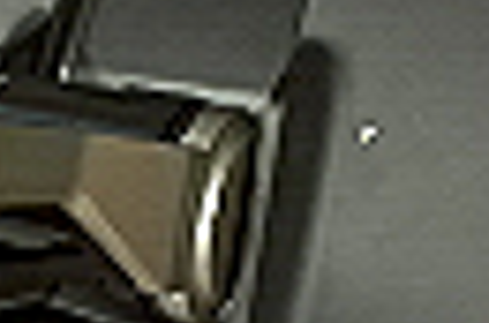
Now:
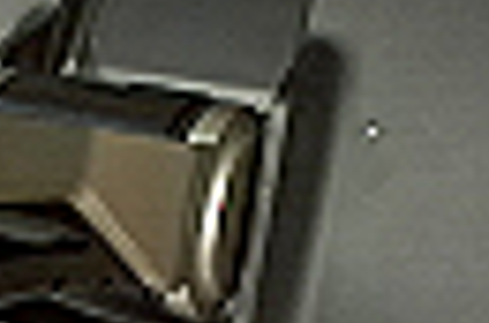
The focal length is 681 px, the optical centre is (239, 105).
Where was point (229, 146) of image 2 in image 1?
moved
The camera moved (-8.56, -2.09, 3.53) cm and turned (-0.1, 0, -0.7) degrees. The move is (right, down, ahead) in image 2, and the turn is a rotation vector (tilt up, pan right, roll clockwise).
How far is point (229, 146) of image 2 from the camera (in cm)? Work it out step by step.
Match in image 1: it moved, so can't triangulate
Depth by eye ≈ 36.4 cm
